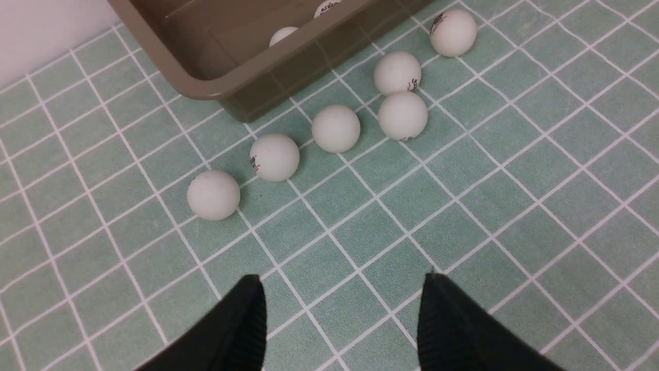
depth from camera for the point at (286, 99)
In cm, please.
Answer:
42 cm
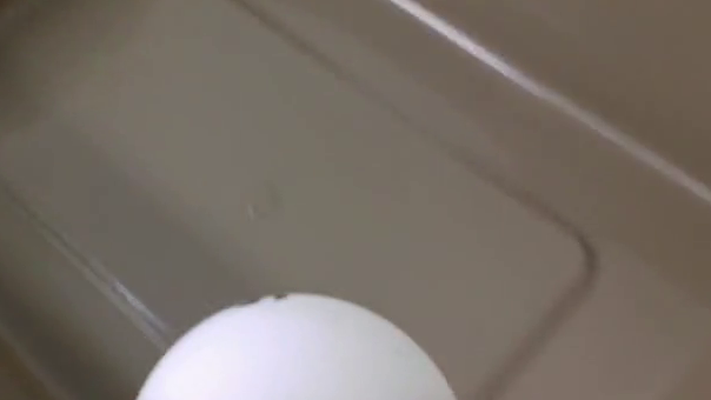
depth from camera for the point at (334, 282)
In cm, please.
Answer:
31 cm
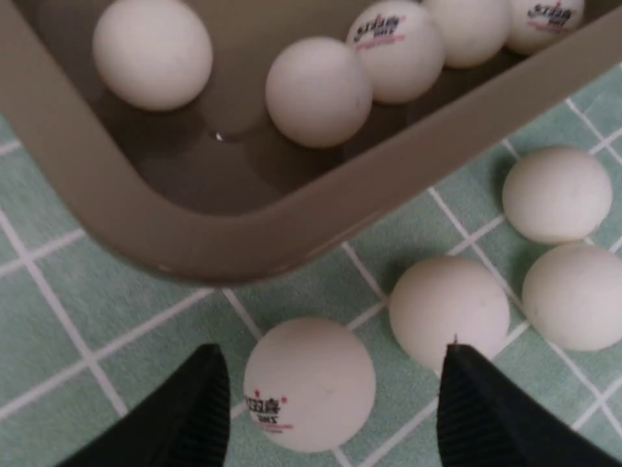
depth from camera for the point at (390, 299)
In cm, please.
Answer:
20 cm
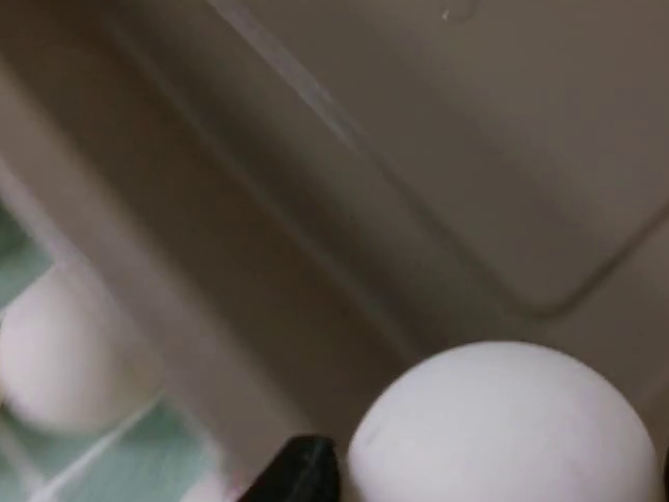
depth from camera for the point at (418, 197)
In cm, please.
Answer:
28 cm
